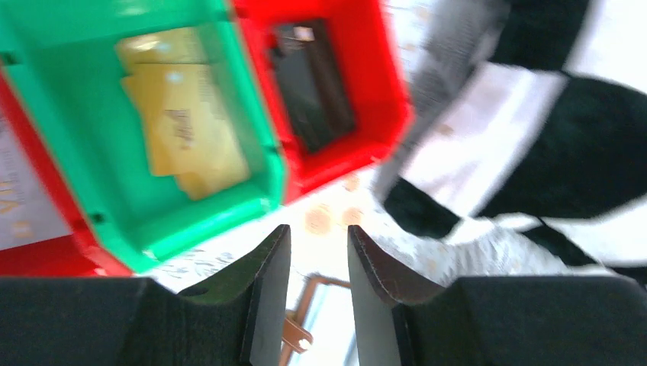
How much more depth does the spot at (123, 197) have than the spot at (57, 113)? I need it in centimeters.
7.9 cm
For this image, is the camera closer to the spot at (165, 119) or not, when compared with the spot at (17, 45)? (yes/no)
no
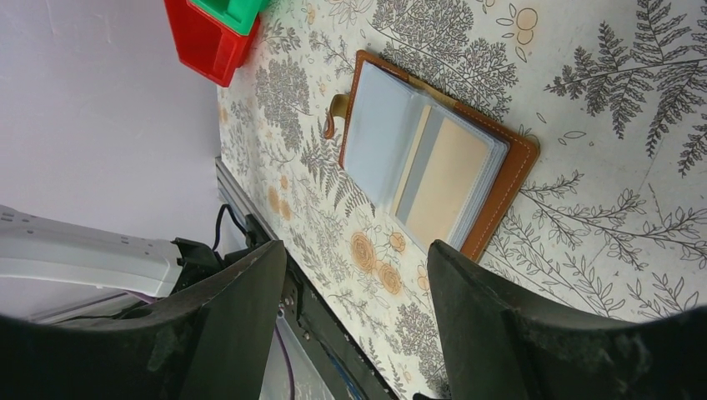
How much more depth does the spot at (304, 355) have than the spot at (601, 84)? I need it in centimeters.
37.5 cm
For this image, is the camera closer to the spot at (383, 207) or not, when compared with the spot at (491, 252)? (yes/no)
no
